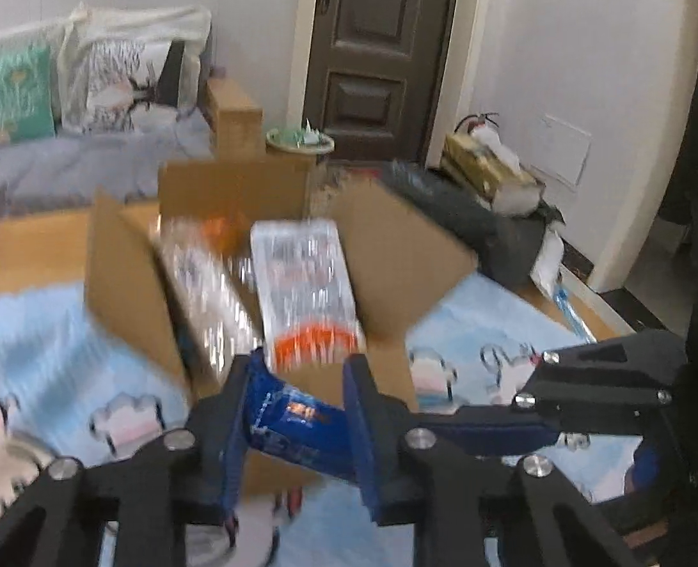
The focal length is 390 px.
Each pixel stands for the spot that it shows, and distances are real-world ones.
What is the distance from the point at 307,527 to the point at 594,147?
72.26 inches

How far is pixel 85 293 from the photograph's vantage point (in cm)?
14.5

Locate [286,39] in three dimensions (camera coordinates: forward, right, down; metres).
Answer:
(1.494, -0.252, -1.088)

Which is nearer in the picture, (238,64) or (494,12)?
(238,64)

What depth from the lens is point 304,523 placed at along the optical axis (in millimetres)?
243

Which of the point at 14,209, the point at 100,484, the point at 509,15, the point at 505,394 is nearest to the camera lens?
the point at 100,484

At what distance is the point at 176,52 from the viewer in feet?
3.89

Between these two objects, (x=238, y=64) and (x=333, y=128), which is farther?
(x=333, y=128)

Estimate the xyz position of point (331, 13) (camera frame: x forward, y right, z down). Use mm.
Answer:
(1658, -51, -1370)

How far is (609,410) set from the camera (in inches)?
5.04

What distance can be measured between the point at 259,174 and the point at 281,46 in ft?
5.12

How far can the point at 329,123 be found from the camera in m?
2.05

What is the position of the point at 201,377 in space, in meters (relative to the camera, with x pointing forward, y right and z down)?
(0.216, -0.086, 0.057)

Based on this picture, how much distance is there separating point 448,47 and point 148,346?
238.2 cm

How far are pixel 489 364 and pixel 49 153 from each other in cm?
134.5

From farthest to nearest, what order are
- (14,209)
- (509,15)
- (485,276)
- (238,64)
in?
(509,15)
(238,64)
(14,209)
(485,276)

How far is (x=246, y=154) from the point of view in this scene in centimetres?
102.7

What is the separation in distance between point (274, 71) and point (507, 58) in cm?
126.0

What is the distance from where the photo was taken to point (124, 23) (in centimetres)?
108.5

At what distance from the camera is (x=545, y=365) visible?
0.16m

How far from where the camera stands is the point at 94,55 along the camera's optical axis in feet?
3.47

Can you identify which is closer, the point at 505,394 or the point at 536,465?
the point at 536,465

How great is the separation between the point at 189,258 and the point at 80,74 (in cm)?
144.6
